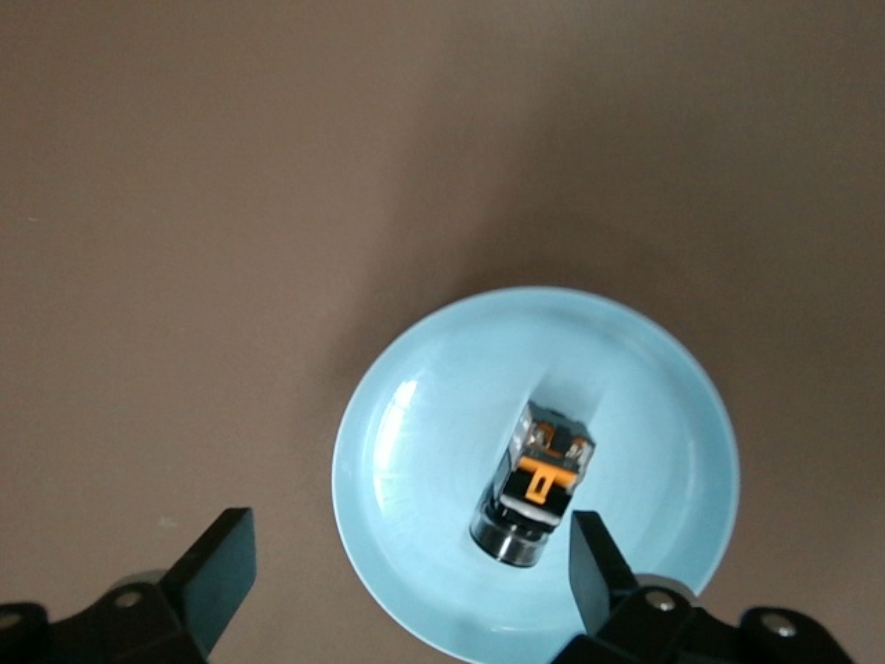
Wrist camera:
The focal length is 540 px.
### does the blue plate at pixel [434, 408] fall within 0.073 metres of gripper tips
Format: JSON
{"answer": false}

